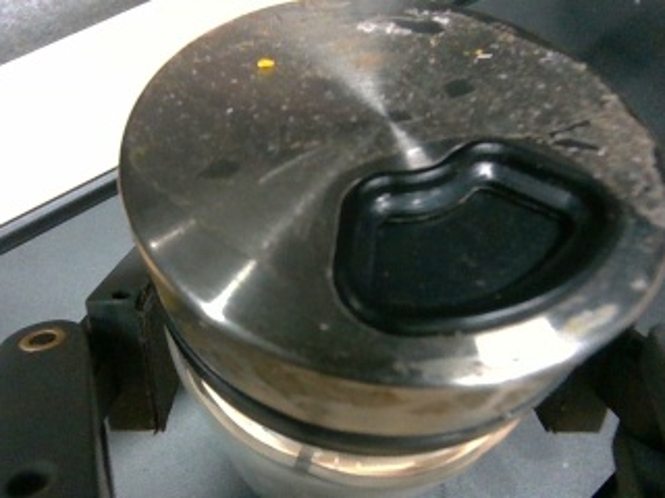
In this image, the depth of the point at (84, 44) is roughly 244 millimeters.
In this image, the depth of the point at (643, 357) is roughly 74 millimeters.
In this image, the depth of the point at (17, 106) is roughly 217 millimeters.
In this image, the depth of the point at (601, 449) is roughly 172 millimeters.
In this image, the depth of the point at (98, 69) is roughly 236 millimeters.
